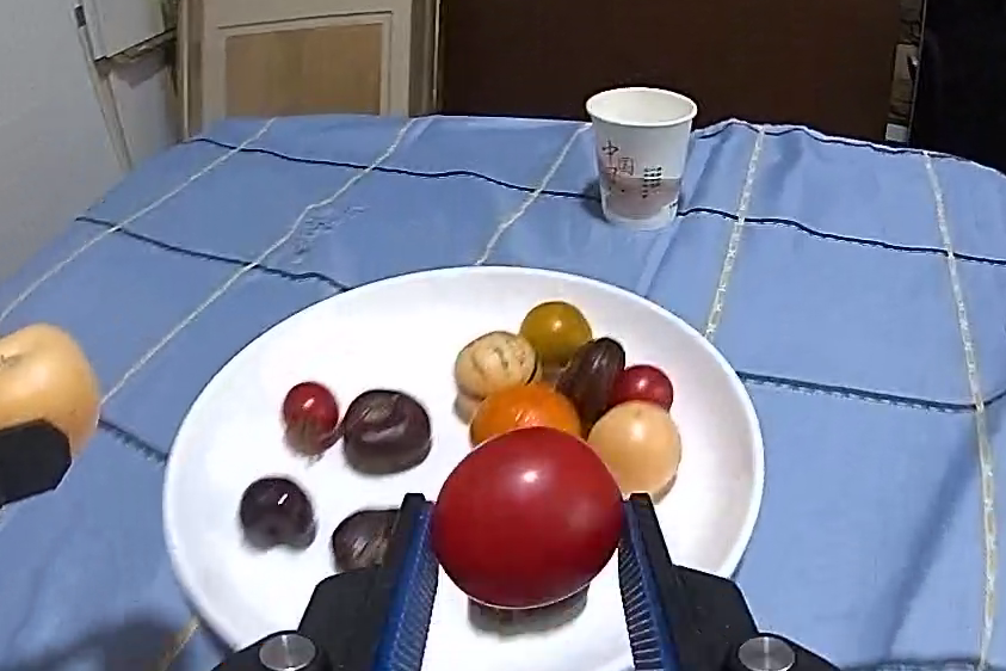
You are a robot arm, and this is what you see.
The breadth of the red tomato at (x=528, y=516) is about 3 centimeters.
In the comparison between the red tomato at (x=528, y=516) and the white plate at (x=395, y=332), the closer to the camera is the red tomato.
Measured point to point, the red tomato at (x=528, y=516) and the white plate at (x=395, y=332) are 29 centimeters apart.
